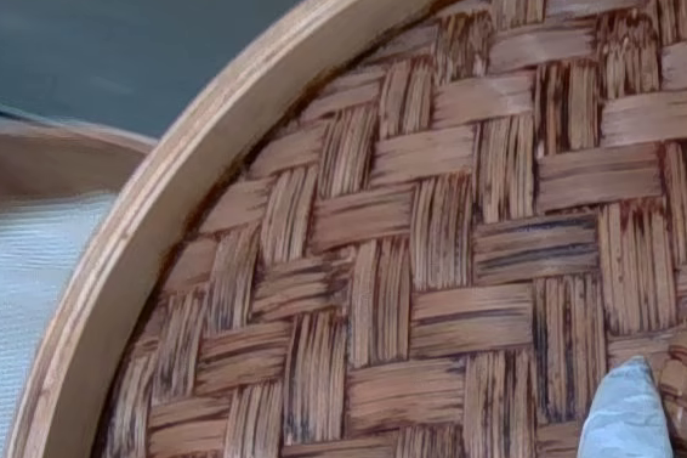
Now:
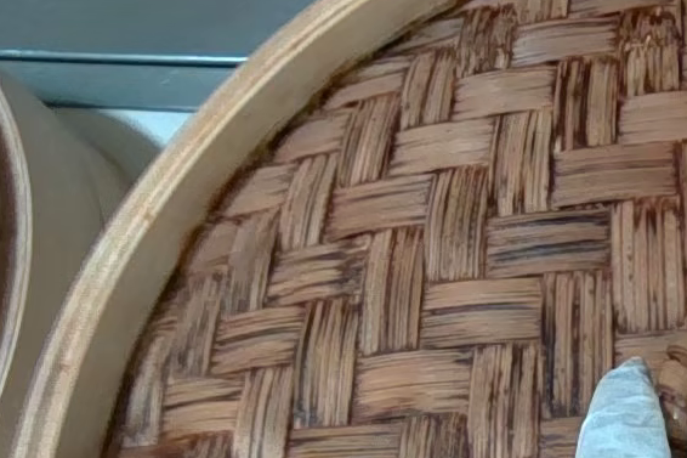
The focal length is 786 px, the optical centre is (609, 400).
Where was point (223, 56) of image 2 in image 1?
hidden
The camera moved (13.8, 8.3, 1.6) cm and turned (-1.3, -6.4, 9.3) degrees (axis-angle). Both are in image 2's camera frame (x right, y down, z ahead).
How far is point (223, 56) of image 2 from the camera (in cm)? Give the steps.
Match in image 1: hidden, so can't triangulate
Depth by eye ≈ 36.4 cm
